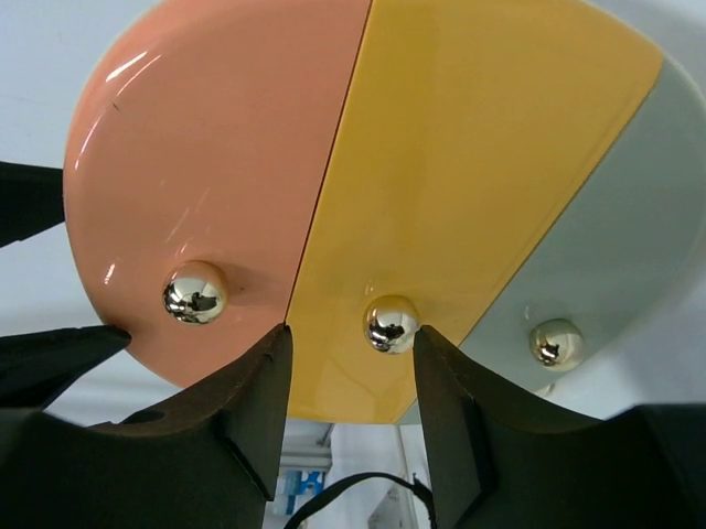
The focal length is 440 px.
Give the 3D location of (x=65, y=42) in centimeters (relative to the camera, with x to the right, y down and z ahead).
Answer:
(-27.7, -21.3, 40.2)

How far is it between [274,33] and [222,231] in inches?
2.55

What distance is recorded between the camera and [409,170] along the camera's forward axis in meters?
0.129

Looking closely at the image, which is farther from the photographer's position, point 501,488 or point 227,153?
point 227,153

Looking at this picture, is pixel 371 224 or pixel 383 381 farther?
pixel 383 381

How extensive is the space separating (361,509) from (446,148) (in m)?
0.553

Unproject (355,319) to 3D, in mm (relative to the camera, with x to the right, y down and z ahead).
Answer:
(-2, 20, 177)

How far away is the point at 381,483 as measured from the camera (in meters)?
0.494

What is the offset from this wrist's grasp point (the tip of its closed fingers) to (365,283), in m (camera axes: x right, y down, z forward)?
(0.004, -0.016, 0.014)

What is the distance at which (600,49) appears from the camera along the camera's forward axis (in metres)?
0.109

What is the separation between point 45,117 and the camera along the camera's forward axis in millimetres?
441

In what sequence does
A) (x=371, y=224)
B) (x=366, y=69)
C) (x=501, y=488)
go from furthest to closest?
(x=371, y=224) → (x=366, y=69) → (x=501, y=488)

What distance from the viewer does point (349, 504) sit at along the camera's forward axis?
1.993 ft

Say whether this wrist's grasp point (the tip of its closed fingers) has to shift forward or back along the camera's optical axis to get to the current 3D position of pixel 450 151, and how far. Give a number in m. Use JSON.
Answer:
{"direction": "back", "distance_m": 0.023}

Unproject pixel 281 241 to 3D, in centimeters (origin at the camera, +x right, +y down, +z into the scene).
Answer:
(-2.7, -0.9, 14.7)

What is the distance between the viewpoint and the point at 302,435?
0.839m

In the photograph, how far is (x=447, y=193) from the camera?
0.136 meters

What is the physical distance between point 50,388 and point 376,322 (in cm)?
13.6

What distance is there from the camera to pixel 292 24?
10.2 cm

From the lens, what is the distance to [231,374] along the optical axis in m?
0.098

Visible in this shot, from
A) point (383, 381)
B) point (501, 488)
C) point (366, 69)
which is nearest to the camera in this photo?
point (501, 488)

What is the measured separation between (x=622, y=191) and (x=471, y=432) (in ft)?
0.351

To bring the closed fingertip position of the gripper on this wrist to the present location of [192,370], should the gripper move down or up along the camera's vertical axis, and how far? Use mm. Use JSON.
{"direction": "down", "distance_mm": 25}

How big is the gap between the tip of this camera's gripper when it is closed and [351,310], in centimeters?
2.5

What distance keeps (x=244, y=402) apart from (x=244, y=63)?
81mm

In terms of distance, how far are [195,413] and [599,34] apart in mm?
126

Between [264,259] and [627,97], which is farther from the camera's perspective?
[264,259]
